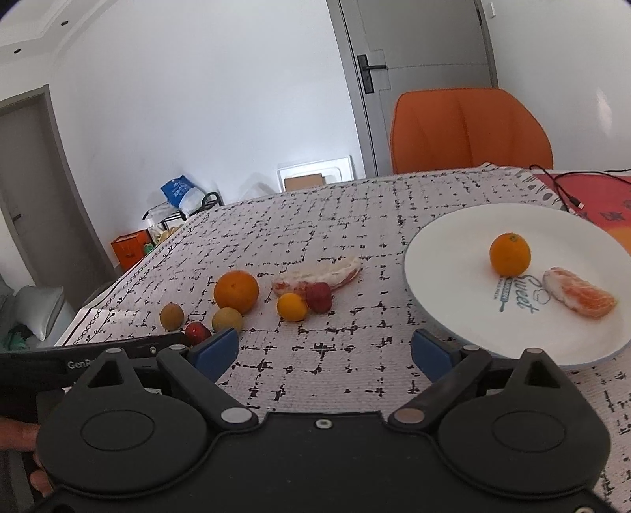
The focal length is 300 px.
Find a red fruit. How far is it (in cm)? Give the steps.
Pixel: (318, 293)
Edges: (319, 282), (319, 313)
Span in pixels = 313 - 282 = 31 px
True span ≈ 2.5 cm
Depth = focal length × true span / span in pixels = 300 × 2.5 / 31 = 24.2 cm
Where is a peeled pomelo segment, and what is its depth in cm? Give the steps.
Pixel: (338, 273)
Edges: (272, 288), (361, 266)
Span in pixels = √((361 - 272)² + (288 - 266)²) = 92 px
True span ≈ 8.5 cm
Depth = focal length × true span / span in pixels = 300 × 8.5 / 92 = 27.7 cm
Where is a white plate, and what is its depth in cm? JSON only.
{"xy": [452, 280], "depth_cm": 22.1}
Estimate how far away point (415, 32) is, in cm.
118.7
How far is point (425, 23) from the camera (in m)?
1.145
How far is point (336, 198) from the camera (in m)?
0.467
